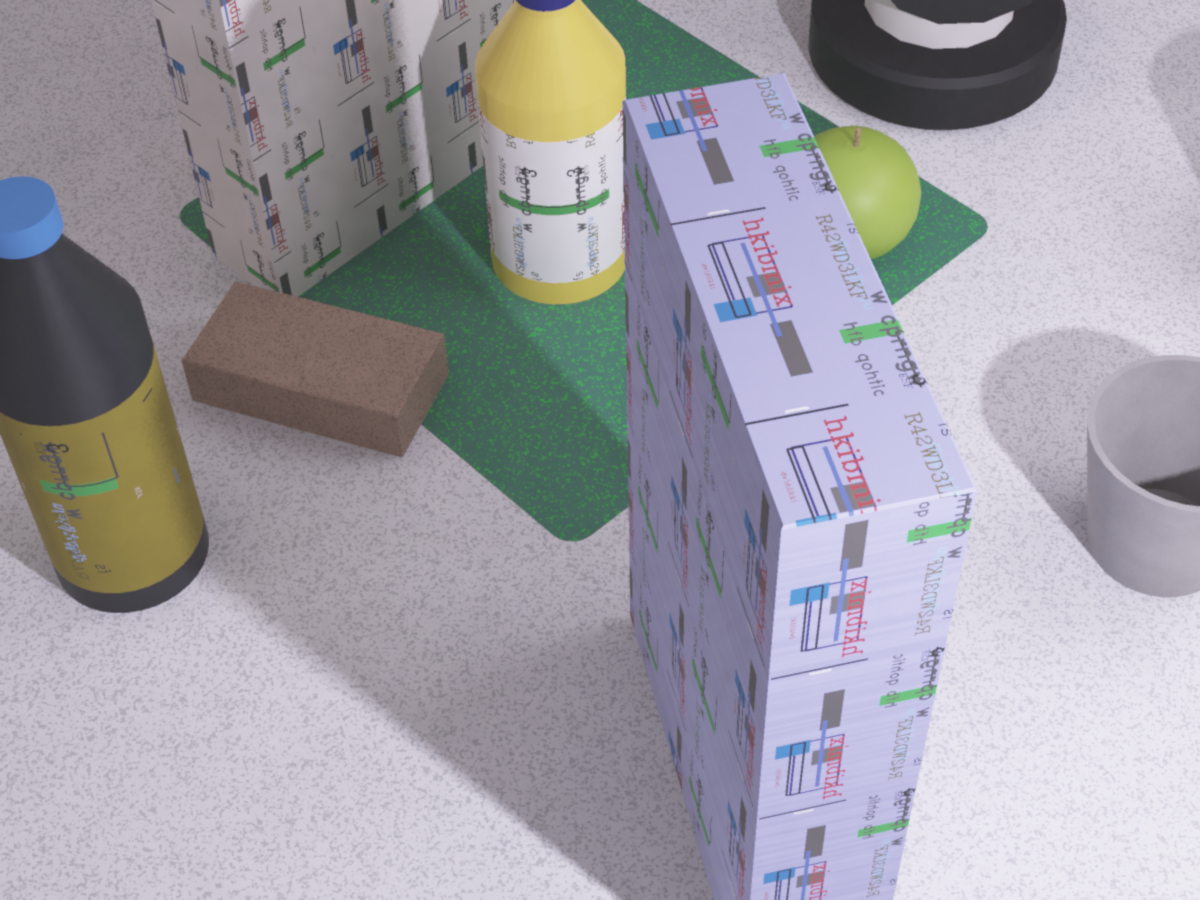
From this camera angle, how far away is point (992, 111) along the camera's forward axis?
1.014 metres

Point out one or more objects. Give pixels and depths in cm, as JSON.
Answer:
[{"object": "box", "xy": [779, 499], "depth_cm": 50.2}]

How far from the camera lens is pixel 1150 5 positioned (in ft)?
3.574

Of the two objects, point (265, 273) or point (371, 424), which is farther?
point (265, 273)

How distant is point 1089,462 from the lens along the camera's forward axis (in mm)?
799

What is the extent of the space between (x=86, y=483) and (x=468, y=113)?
1.033 ft

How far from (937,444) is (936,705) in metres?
0.304

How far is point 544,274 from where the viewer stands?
93.2 centimetres

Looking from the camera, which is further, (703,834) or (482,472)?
(482,472)

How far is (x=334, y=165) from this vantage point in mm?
921

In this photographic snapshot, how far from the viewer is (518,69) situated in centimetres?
85.1

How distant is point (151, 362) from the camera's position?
0.756 meters

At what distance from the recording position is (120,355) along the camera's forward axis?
0.731m

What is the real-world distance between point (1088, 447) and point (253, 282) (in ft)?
1.366

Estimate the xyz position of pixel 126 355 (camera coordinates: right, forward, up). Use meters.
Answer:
(-0.181, 0.734, 0.036)

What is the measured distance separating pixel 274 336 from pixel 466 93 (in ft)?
0.555

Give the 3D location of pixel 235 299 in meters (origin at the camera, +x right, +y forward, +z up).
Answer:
(-0.173, 0.912, 0.071)

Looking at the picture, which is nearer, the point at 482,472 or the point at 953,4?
the point at 482,472
